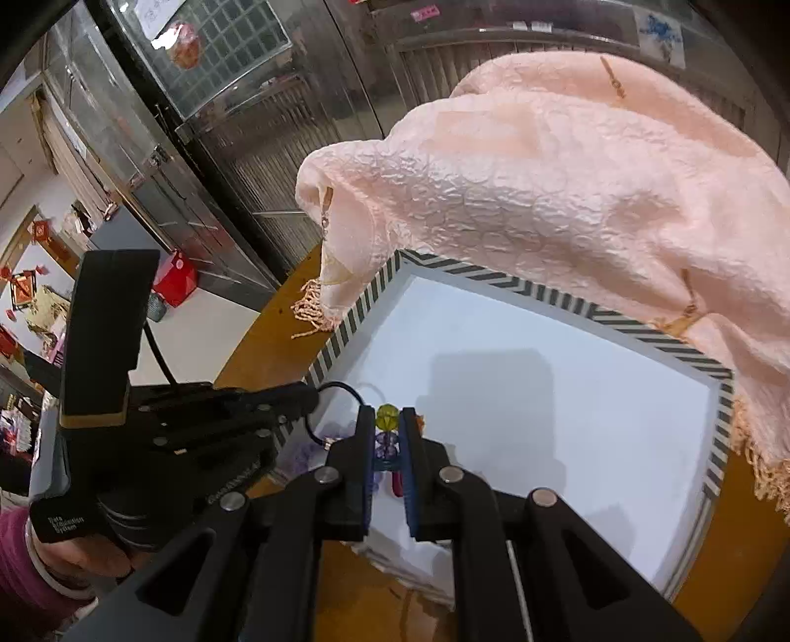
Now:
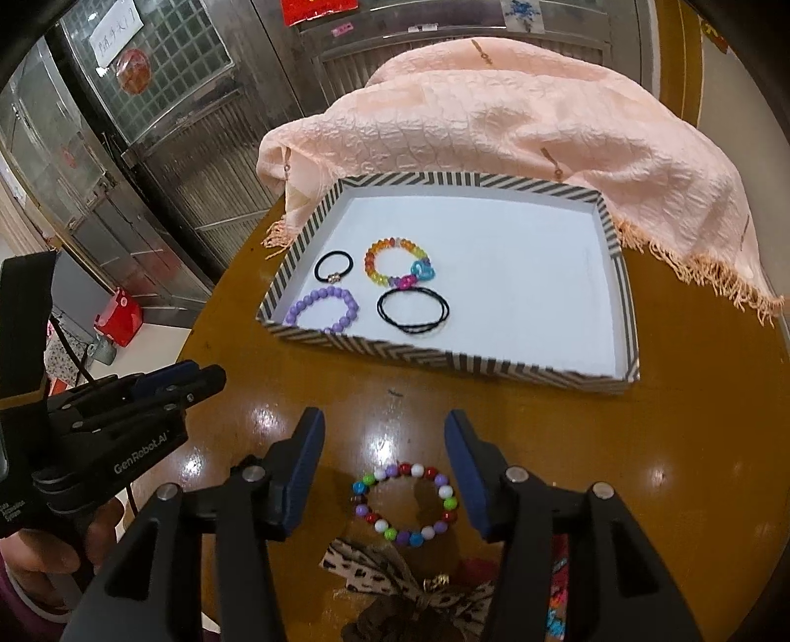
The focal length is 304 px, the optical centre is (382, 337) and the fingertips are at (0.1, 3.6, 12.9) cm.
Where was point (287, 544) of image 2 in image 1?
out of view
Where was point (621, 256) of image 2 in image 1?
[715, 494]
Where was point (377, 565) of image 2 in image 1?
out of view
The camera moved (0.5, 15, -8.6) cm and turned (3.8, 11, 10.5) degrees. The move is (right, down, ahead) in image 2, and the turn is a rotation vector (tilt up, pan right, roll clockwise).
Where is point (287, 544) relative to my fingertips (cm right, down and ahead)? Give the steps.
In image 1: out of view, so can't triangulate
Depth by eye: about 19.4 cm
Right of the camera: about -7.6 cm
Down from the camera: about 16.6 cm
Offset = (right, down, depth) - fingertips = (-7.6, 16.6, 19.4) - (0.1, 3.6, 12.9) = (-7.7, 13.0, 6.5) cm
Between the fingers? no
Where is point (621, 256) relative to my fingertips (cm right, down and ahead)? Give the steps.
In image 1: (715, 494)
Lens distortion: too large to triangulate
Depth by eye: about 20.1 cm
Right of the camera: about 21.5 cm
Down from the camera: about -7.3 cm
Offset = (right, down, depth) - fingertips = (21.5, -7.3, 20.1) - (0.1, 3.6, 12.9) = (21.4, -10.9, 7.2) cm
Between the fingers? no
